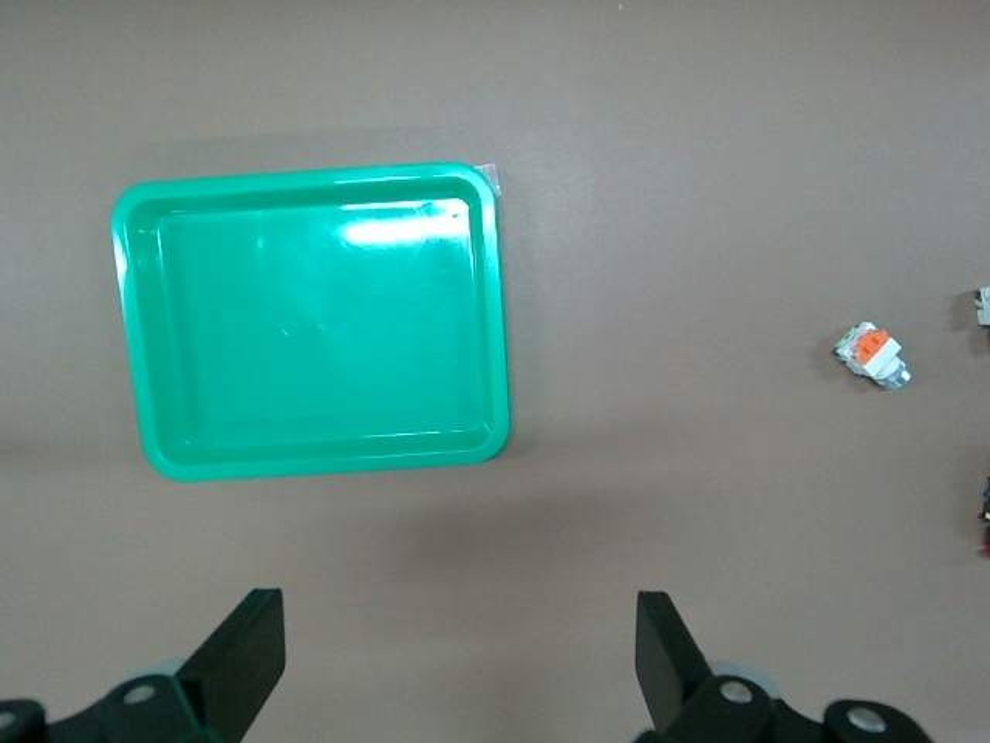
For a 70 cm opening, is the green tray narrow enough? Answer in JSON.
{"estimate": true}
